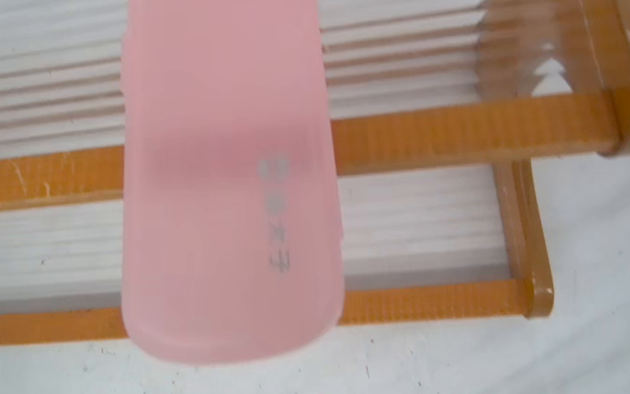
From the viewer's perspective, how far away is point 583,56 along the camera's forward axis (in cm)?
18.0

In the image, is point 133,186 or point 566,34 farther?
point 566,34

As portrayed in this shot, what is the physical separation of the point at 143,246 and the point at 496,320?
22.9 cm

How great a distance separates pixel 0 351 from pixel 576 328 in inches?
15.37

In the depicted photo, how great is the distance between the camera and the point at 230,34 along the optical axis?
17.7cm

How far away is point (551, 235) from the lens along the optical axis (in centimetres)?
31.0

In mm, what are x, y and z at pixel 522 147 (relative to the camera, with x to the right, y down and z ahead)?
(74, -16, 171)

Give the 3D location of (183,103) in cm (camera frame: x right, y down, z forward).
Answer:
(-4.7, -3.1, 17.1)

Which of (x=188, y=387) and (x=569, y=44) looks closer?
(x=569, y=44)

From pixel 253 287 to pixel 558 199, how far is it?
24.8 cm

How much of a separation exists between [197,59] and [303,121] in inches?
1.91

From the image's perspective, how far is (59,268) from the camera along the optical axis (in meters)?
0.348

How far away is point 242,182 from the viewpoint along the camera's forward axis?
158 millimetres

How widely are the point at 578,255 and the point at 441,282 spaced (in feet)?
0.288

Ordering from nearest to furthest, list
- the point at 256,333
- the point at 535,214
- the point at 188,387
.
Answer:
the point at 256,333 < the point at 535,214 < the point at 188,387

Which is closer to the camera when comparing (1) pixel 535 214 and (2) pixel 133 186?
(2) pixel 133 186

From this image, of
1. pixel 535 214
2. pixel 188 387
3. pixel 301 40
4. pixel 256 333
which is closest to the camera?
pixel 256 333

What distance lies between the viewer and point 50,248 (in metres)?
0.353

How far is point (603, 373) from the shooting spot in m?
0.282

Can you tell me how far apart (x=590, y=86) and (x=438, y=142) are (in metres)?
0.058

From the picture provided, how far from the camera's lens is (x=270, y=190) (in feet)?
0.509

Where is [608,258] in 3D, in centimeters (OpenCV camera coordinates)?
(18.4, 3.6, 30.1)

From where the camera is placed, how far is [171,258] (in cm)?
15.5
